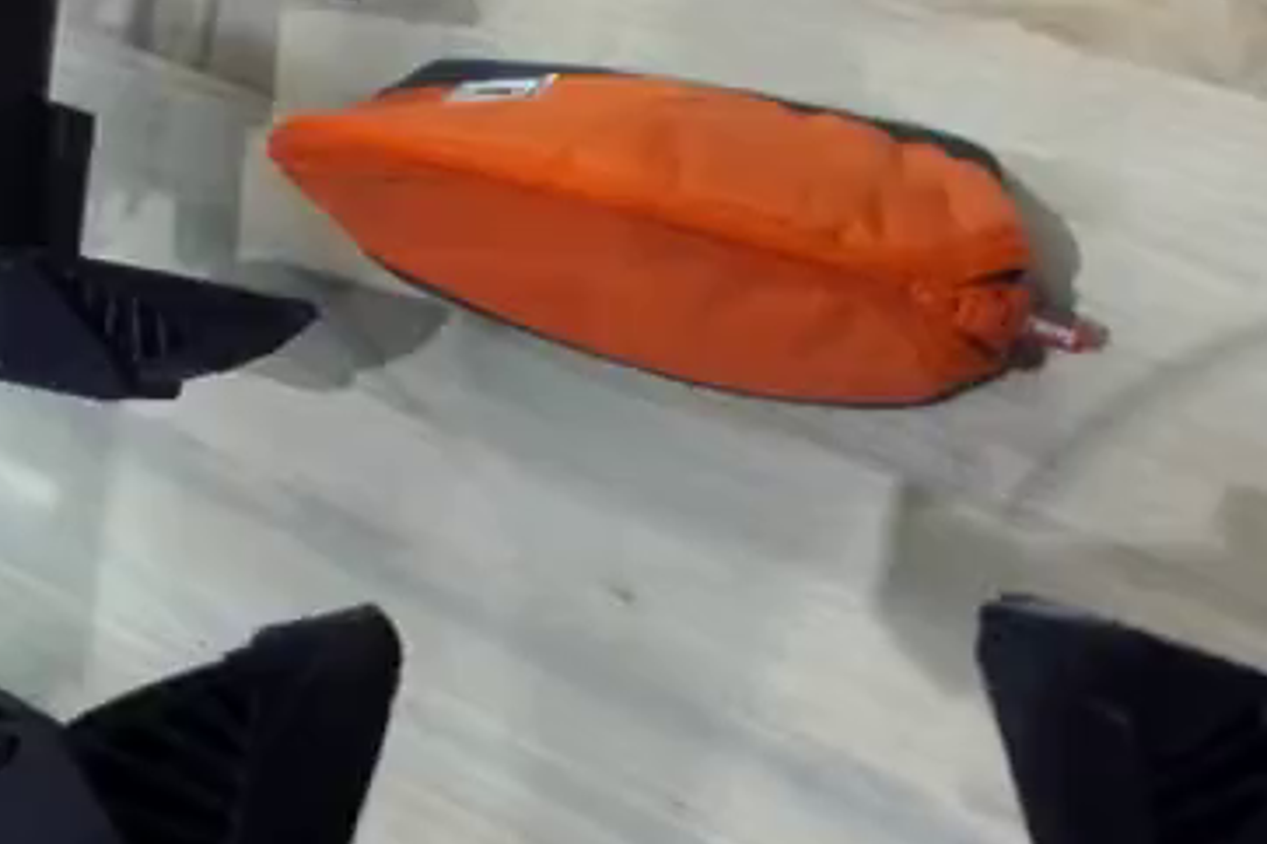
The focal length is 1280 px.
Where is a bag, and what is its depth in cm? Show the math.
Pixel: (666, 232)
Endpoints: (269, 147), (1034, 300)
Span in pixels = √((1034 - 269)² + (300 - 147)²) = 780 px
True span ≈ 22.0 cm
Distance = focal length × true span / span in pixels = 1280 × 22.0 / 780 = 36.1 cm
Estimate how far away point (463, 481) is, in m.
0.470
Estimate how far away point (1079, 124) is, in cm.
37.2
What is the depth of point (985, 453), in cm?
39.5
